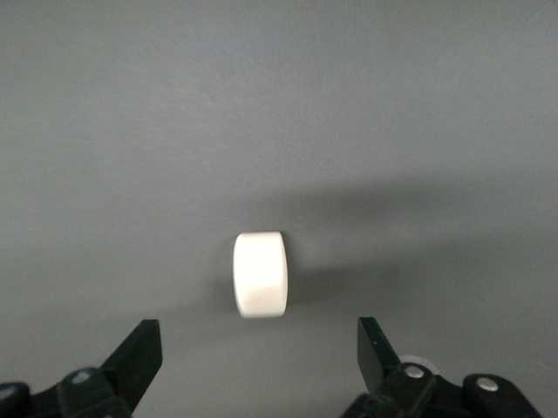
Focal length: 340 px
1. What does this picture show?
It shows a small white, rounded object on a plain grey surface, seen from above a robot gripper with two black fingers.
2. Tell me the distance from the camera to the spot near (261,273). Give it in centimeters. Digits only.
23.0
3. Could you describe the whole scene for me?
A small white object with rounded edges sits on a plain grey surface, with soft shadows stretching off to its right. Two black gripper fingers with silver screws reach in from the bottom corners, spread apart. Part of another pale object peeks out behind the right finger.
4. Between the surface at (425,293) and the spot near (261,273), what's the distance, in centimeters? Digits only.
14.0
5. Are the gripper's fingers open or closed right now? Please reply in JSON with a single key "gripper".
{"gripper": "open"}
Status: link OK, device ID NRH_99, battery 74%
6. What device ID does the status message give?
The device ID is NRH_99.
